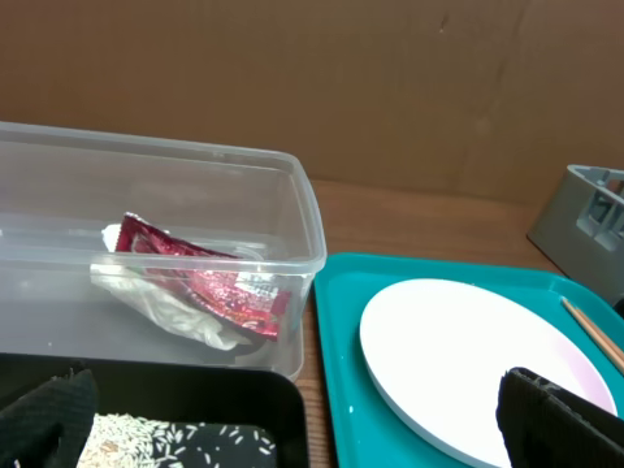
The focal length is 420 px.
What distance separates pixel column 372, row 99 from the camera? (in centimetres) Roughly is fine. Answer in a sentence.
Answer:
From the viewpoint of this photo, pixel column 372, row 99 is 58 cm away.
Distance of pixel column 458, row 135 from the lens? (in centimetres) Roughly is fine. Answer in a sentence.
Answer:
Pixel column 458, row 135 has a depth from the camera of 61 cm.
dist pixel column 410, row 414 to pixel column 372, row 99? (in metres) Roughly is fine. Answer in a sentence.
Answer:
A straight line from pixel column 410, row 414 to pixel column 372, row 99 would be 0.43 m long.
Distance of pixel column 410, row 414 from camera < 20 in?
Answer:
Yes
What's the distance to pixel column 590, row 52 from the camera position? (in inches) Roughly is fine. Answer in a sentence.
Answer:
The distance from the camera to pixel column 590, row 52 is 22 in.
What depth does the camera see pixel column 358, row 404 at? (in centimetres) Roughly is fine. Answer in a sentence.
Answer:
The depth of pixel column 358, row 404 is 29 cm.
